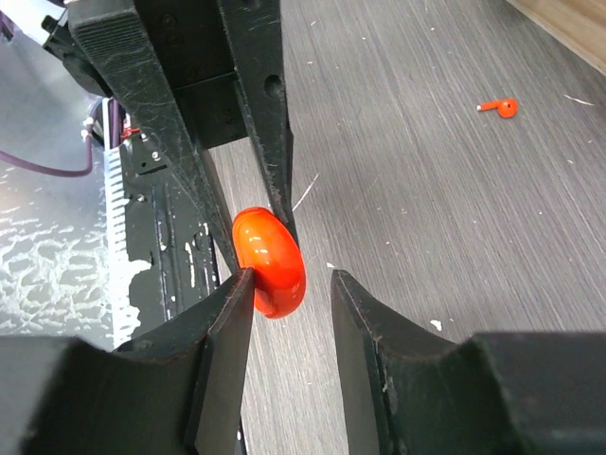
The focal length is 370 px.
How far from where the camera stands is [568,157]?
32.2 centimetres

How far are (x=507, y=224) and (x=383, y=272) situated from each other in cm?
11.4

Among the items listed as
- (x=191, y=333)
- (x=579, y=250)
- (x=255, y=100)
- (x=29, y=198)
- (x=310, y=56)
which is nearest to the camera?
(x=191, y=333)

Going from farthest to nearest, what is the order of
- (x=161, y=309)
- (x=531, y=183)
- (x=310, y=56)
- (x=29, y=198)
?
(x=29, y=198) > (x=310, y=56) > (x=161, y=309) > (x=531, y=183)

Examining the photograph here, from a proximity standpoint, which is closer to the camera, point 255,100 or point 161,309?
point 255,100

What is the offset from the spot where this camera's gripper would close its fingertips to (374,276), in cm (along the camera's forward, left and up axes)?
(19.1, -7.2, -2.3)

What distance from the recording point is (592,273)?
294 mm

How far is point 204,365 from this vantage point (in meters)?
0.073

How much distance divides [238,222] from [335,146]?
0.253 meters

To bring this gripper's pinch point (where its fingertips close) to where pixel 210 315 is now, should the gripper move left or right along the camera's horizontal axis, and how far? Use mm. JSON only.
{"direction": "left", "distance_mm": 20}

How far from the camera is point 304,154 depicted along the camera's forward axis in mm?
395

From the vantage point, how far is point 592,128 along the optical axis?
1.059 feet

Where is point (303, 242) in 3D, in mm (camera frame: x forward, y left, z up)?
(368, -5, -10)

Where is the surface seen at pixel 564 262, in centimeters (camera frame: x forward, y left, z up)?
(30.1, -21.8, -2.5)

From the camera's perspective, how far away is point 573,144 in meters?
0.324

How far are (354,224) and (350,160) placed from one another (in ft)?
0.222

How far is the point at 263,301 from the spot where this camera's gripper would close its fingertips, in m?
0.016

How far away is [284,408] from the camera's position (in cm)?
33.0

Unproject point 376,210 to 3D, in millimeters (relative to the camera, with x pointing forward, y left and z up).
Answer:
(357, -75, 20)

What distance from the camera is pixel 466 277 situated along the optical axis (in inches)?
12.54

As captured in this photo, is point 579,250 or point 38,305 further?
point 38,305

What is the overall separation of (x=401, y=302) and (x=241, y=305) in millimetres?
241

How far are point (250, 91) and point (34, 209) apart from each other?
466mm

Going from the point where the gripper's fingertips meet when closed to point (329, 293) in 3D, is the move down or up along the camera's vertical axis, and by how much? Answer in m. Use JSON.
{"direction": "down", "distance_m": 0.040}

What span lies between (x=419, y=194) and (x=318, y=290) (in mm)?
131

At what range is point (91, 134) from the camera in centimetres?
48.5

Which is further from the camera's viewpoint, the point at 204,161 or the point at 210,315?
the point at 204,161
